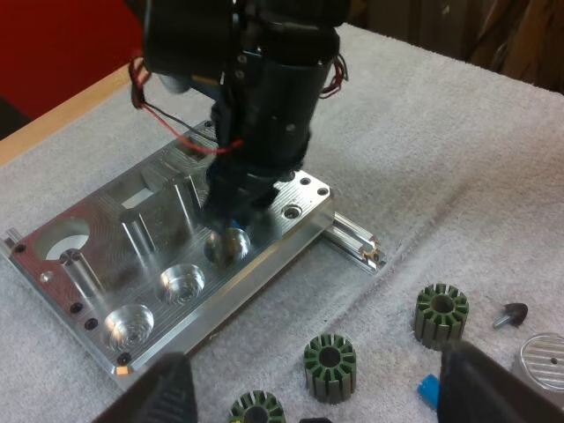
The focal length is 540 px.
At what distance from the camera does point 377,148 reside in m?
0.585

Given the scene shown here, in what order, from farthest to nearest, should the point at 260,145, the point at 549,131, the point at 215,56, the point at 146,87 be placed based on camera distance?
1. the point at 146,87
2. the point at 549,131
3. the point at 260,145
4. the point at 215,56

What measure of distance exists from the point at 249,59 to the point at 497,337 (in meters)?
0.291

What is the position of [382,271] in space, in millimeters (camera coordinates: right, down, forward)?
(80, 44, 476)

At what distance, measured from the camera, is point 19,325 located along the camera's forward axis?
1.549 ft

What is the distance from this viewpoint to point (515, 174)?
543 mm

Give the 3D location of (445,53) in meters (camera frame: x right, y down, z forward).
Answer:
(0.371, -0.410, 1.314)

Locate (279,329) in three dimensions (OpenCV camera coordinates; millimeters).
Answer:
(-11, 90, 448)

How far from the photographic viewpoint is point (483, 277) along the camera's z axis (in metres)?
0.466

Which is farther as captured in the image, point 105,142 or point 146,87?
point 146,87

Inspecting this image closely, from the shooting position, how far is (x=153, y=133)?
63.0 cm

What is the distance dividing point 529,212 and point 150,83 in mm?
481

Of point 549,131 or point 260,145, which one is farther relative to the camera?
point 549,131

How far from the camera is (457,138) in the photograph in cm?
58.5

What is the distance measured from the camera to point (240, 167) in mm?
362

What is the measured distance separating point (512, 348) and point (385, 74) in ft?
1.258

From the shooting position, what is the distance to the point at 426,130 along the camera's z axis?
59.8cm

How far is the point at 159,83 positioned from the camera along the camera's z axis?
69.8cm

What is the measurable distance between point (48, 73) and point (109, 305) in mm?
713

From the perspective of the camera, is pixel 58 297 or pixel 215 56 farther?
pixel 58 297

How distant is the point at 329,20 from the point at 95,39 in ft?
2.815

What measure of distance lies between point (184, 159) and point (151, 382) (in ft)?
1.468

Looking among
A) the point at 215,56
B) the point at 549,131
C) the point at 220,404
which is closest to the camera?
the point at 215,56
